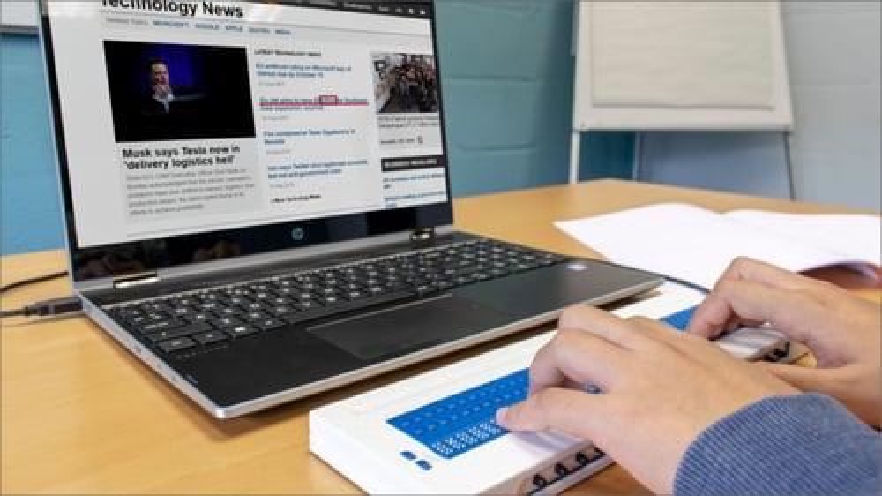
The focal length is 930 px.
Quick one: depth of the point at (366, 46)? 72.8 centimeters, roughly.
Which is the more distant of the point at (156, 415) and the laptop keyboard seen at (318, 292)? The laptop keyboard seen at (318, 292) lies farther out.
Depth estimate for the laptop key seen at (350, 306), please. 56.2 centimeters.
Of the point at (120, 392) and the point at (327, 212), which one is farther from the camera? The point at (327, 212) is more distant.
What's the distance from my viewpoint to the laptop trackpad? Looks like 53.5 centimeters.
